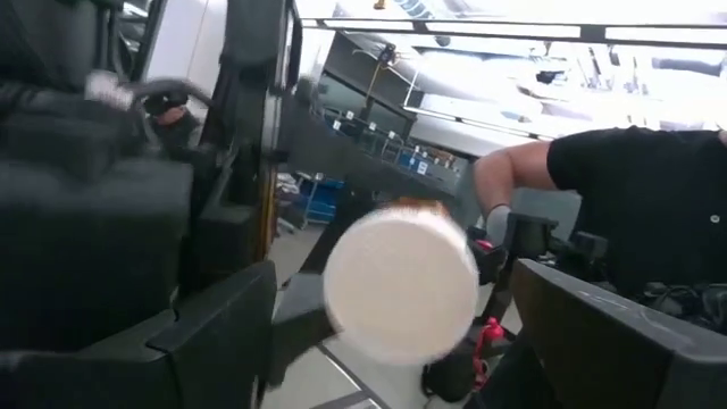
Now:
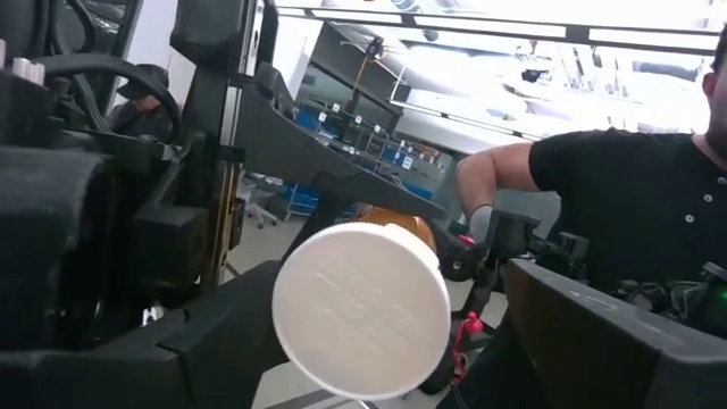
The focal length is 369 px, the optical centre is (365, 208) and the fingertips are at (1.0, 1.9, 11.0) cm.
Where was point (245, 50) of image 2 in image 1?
[280, 63]
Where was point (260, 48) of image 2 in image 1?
[291, 61]
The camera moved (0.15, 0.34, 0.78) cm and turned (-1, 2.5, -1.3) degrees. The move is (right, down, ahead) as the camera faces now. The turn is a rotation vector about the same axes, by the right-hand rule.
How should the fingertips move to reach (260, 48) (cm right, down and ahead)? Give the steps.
Same point in image 1: (291, 61)
Lens distortion: too large to triangulate
Depth: about 14.3 cm
Right of the camera = (x - centre x) * depth / focal length = (260 - 365) * 14.3 / 369 = -4.1 cm
Down from the camera = (y - centre y) * depth / focal length = (48 - 208) * 14.3 / 369 = -6.2 cm
From the fingertips = (right, down, depth) - fingertips = (-4.1, -6.2, 14.3) - (1.0, 1.9, 11.0) = (-5.1, -8.1, 3.3) cm
Between the fingers? no
